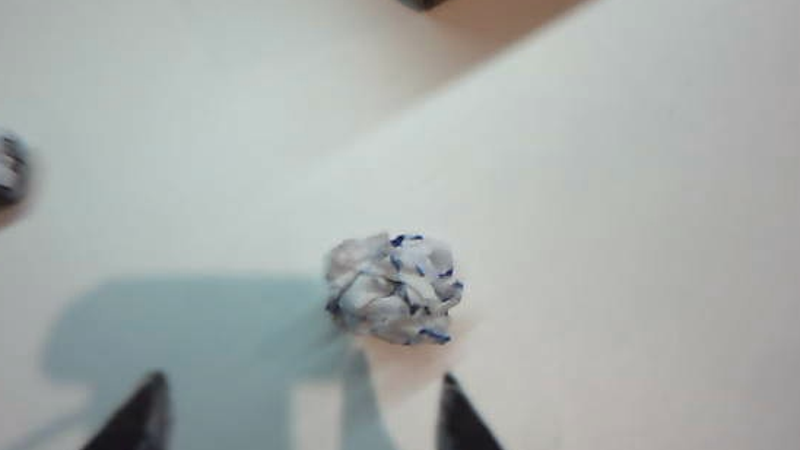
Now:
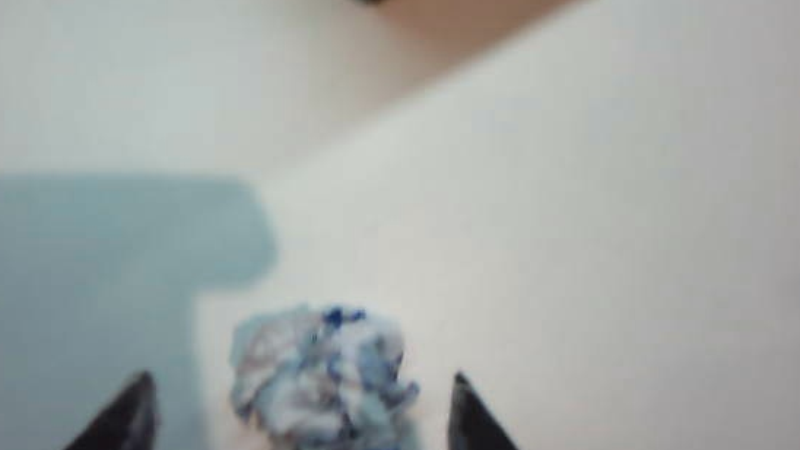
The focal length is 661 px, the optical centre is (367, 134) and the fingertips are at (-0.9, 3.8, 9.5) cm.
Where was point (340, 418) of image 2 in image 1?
[403, 300]
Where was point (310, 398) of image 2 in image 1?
[379, 283]
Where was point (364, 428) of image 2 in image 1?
[420, 306]
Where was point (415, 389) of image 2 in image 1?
[460, 287]
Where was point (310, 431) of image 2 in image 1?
[380, 308]
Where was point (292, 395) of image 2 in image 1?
[366, 282]
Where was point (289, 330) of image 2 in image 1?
[365, 248]
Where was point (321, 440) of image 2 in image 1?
[388, 315]
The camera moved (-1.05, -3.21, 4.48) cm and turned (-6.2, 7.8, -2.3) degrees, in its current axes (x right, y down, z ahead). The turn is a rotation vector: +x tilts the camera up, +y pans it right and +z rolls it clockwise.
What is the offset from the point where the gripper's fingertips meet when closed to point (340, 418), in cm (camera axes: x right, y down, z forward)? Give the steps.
In image 1: (403, 300)
Lens distortion: small
Without the rotation = (403, 300) rotated by (6.2, -7.8, 2.3) degrees = (308, 225)
Shift in y = 225 − 418 = -193 px
Pixels from centre = 225 − 134 = 91 px
Depth = (focal length × move down − pixels from centre × move ahead) ÷ shift = (661 × (-3.21) − 91 × 4.48) ÷ (-193) = (-2121.81 − 407.68) ÷ (-193) = -2529.49 ÷ (-193) = 13.1 cm
Right of the camera = (x − centre x) × depth ÷ focal length = (340 − 367) × 13.1 ÷ 661 = -0.5 cm
Down from the camera = (y − centre y) × depth ÷ focal length = (418 − 134) × 13.1 ÷ 661 = 5.6 cm
From the fingertips = (right, down, depth) − fingertips = (-0.5, 5.6, 13.1) − (-0.9, 3.8, 9.5) = (0.4, 1.8, 3.6) cm
Between the fingers? no
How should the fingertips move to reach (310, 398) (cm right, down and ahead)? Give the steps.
In image 1: (379, 283)
Lens distortion: small
Without the rotation = (379, 283) rotated by (6.2, -7.8, 2.3) degrees = (285, 209)
Shift in y = 209 − 398 = -189 px
Pixels from centre = 209 − 134 = 75 px
Depth = (focal length × move down − pixels from centre × move ahead) ÷ shift = (661 × (-3.21) − 75 × 4.48) ÷ (-189) = (-2121.81 − 336) ÷ (-189) = -2457.81 ÷ (-189) = 13.0 cm
Right of the camera = (x − centre x) × depth ÷ focal length = (310 − 367) × 13.0 ÷ 661 = -1.1 cm
Down from the camera = (y − centre y) × depth ÷ focal length = (398 − 134) × 13.0 ÷ 661 = 5.2 cm
From the fingertips = (right, down, depth) − fingertips = (-1.1, 5.2, 13.0) − (-0.9, 3.8, 9.5) = (-0.2, 1.4, 3.5) cm
Between the fingers? no
